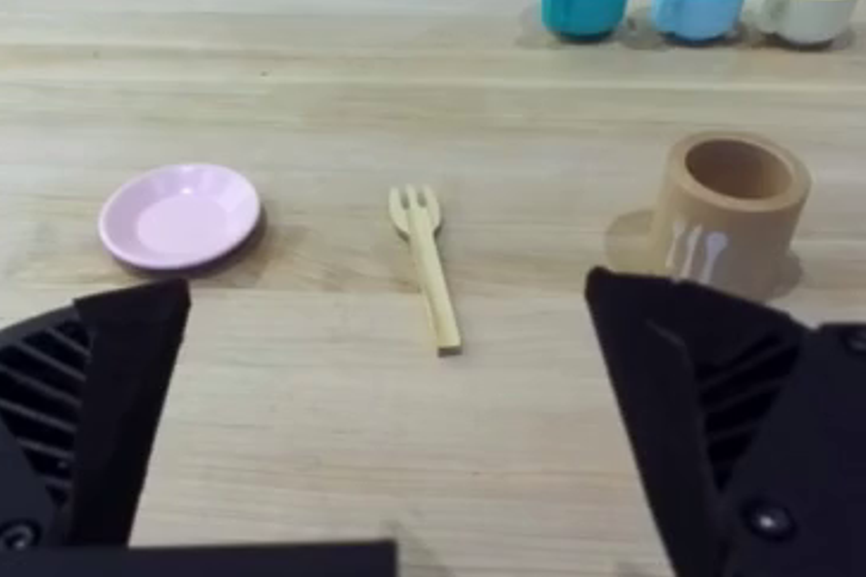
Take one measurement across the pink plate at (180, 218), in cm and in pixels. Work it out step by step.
Physical size ≈ 7.8 cm
Edge pixels: (98, 222), (257, 211)
Apparent size = √((257 - 98)² + (222 - 211)²) = 159 px
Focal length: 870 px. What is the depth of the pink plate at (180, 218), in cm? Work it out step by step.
Depth = focal length × physical size / apparent size = 870 × 7.8 / 159 = 42.7 cm
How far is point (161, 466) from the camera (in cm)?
33.4
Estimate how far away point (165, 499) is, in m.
0.322
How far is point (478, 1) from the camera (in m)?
0.624
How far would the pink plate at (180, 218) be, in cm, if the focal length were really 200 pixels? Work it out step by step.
Depth = focal length × physical size / apparent size = 200 × 7.8 / 159 = 9.8 cm
